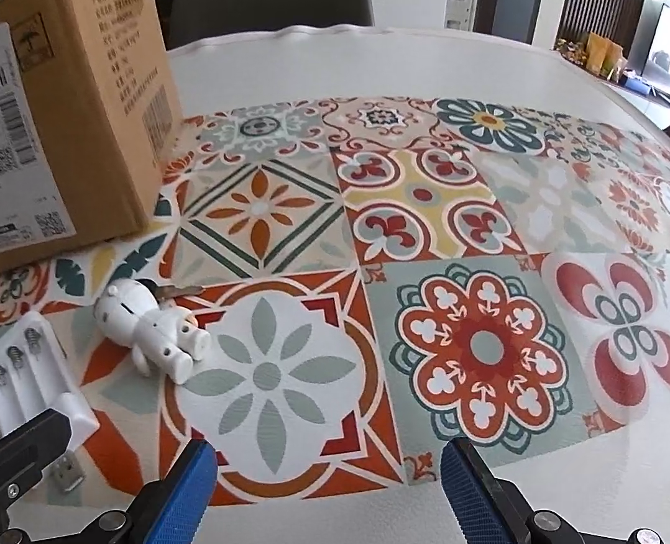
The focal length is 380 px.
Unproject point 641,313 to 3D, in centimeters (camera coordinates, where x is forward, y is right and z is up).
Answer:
(16.6, 17.4, -1.4)

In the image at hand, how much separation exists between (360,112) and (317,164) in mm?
86

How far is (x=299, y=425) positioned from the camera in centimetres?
13.2

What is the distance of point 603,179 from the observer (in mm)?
251

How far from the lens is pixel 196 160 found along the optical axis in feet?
0.814

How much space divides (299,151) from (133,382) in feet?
0.576

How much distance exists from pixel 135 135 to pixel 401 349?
0.174 meters

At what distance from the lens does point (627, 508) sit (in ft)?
0.333

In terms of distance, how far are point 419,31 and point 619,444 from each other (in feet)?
1.926

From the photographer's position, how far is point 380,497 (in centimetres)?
11.4

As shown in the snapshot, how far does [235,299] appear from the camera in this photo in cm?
16.9

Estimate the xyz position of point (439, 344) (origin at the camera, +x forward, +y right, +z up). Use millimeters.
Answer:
(154, 44, -29)

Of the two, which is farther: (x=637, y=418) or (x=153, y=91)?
(x=153, y=91)

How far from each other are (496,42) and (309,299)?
593mm

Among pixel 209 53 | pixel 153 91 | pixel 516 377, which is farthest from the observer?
pixel 209 53

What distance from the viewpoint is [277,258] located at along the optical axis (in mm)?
184

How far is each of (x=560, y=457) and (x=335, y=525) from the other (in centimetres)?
9.3

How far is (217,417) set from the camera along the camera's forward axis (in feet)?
0.437

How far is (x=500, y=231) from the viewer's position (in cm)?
20.0

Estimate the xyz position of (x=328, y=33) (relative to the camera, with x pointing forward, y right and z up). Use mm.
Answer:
(475, -7, 348)

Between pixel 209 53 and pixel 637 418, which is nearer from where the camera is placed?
pixel 637 418

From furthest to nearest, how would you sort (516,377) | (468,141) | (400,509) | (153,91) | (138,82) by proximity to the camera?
(468,141), (153,91), (138,82), (516,377), (400,509)

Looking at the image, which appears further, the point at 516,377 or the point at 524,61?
the point at 524,61
